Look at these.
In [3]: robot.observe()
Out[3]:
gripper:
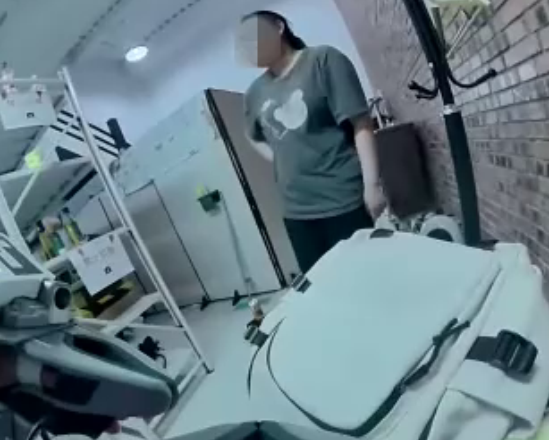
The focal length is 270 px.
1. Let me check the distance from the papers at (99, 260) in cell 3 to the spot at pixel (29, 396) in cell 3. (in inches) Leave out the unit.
46.0
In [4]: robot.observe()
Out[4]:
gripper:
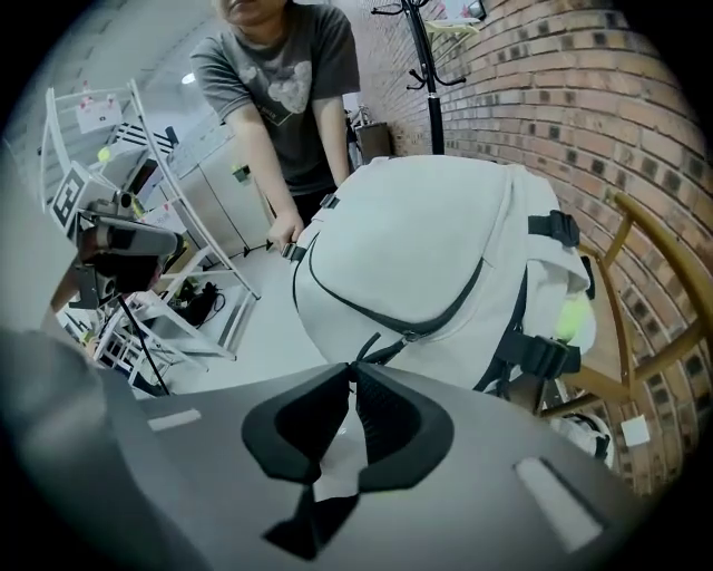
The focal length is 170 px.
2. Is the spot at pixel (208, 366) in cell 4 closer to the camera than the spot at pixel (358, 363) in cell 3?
No.
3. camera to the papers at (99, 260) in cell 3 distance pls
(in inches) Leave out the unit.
42.7
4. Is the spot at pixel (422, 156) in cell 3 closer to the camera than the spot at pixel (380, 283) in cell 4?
No.
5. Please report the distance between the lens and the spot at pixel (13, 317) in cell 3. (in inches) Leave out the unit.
4.5
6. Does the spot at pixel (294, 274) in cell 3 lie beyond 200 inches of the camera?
No.
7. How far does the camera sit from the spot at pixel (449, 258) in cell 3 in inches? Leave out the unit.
11.2
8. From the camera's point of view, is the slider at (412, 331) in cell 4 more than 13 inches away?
No.
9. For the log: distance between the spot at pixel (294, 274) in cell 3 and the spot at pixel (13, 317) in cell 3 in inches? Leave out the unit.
93.9
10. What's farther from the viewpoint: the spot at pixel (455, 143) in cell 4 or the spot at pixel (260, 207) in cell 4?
spot at pixel (260, 207) in cell 4
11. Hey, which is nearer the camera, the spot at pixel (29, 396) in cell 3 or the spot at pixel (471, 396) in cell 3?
spot at pixel (29, 396) in cell 3
